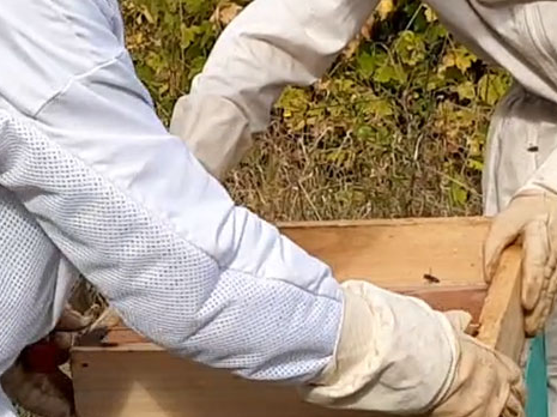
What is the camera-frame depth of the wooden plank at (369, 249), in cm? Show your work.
Edges: (280, 229), (488, 222)
True size across the view: about 30.2 cm
Apparent size = sqrt((488 - 280)^2 + (229 - 222)^2) = 208 px
Focal length: about 1740 px
Distance = focal length * true size / apparent size = 1740 * 30.2 / 208 = 252.6 cm
